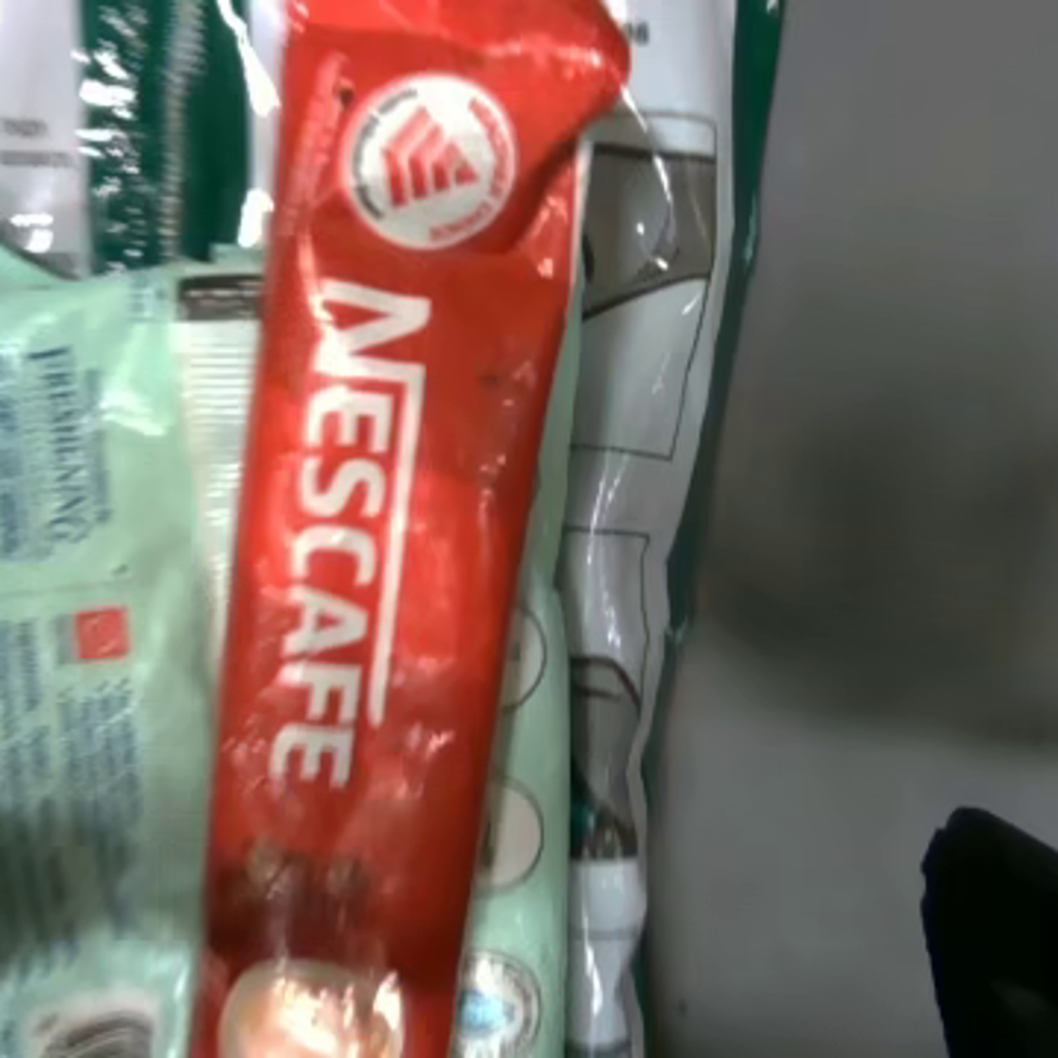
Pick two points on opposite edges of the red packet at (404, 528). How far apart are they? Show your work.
Actual span: about 2.6 cm
Opposite edges: (241, 512), (522, 541)
Apparent span = sqrt((522 - 241)^2 + (541 - 512)^2) = 282 px
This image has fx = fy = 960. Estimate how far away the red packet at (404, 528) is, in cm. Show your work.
Depth = focal length * actual span / apparent span = 960 * 2.6 / 282 = 8.9 cm
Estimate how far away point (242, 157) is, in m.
0.112
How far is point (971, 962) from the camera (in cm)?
8.3
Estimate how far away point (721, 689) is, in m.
0.124
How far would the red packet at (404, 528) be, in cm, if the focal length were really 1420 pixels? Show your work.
Depth = focal length * actual span / apparent span = 1420 * 2.6 / 282 = 13.1 cm
